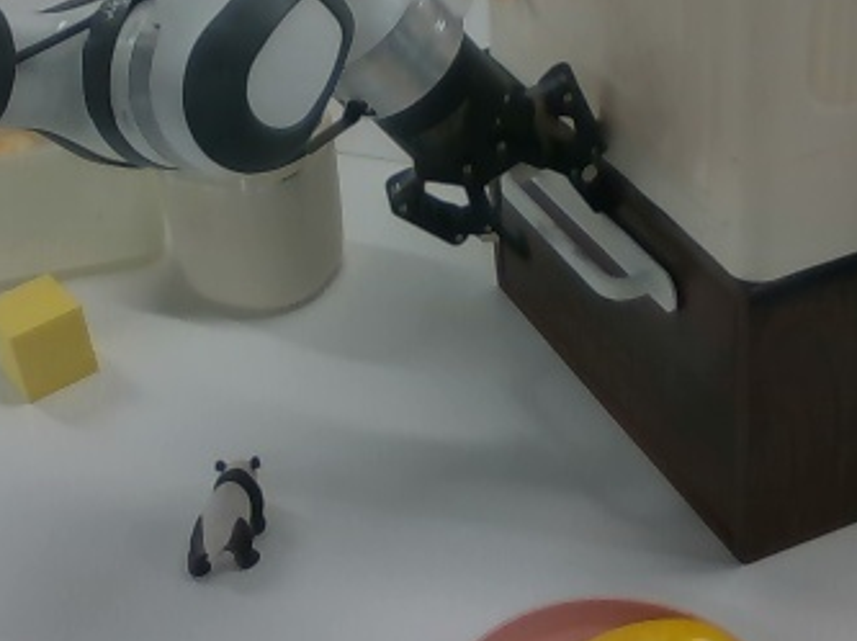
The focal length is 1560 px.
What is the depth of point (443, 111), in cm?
88.7
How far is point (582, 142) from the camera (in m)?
0.950
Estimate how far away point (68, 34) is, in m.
0.838
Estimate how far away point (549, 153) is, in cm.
94.9
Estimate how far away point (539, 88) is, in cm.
93.3
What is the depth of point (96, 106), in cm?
82.3
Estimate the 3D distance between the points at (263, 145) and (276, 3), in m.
0.070
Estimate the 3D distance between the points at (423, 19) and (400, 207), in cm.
15.1
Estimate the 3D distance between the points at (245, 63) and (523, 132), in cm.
24.0
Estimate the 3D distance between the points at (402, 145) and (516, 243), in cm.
12.9
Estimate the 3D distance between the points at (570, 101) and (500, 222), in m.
0.105
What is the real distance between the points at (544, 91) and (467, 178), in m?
0.070
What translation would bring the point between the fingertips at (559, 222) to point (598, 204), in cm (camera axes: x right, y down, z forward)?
2.1, -1.1, -2.2
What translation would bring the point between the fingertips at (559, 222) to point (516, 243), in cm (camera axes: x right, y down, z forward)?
-2.9, 1.3, -0.8
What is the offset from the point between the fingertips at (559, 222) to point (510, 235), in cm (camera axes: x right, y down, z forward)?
-3.3, 0.8, -1.2
